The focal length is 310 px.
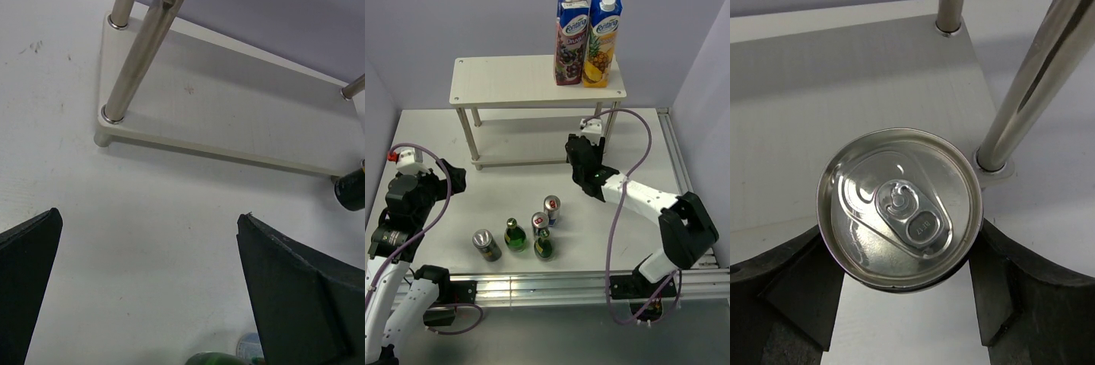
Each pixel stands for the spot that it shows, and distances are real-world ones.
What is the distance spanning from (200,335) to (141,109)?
11.90 inches

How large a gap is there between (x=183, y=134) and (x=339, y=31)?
45.6 centimetres

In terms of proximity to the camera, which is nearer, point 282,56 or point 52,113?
point 52,113

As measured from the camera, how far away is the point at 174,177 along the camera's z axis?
1.533 feet

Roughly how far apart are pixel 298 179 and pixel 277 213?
9.4cm

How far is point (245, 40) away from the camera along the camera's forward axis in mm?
659

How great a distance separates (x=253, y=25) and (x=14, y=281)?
2.157 ft

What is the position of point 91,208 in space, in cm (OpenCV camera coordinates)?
(-11.7, 3.4, 39.4)

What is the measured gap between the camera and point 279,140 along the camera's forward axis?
498 mm

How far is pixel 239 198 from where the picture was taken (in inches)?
19.97

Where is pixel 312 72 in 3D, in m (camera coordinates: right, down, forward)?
(0.297, -0.252, 0.732)

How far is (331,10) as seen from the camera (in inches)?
23.56

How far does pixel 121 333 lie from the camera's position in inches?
14.12

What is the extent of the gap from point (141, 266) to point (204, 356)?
127mm

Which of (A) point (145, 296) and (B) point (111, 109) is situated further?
(A) point (145, 296)

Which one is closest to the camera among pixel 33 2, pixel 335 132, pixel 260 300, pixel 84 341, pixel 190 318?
pixel 260 300

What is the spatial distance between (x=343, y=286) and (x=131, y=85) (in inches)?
11.67

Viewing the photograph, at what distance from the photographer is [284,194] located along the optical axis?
55.3 centimetres

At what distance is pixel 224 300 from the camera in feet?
1.419

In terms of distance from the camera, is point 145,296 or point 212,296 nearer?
point 145,296

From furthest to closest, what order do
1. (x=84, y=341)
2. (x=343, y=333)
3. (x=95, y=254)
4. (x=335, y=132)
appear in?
(x=335, y=132) > (x=95, y=254) > (x=84, y=341) > (x=343, y=333)

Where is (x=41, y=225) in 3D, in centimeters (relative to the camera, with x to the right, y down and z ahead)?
(-5.8, 1.8, 12.4)

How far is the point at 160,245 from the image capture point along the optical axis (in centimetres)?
41.9
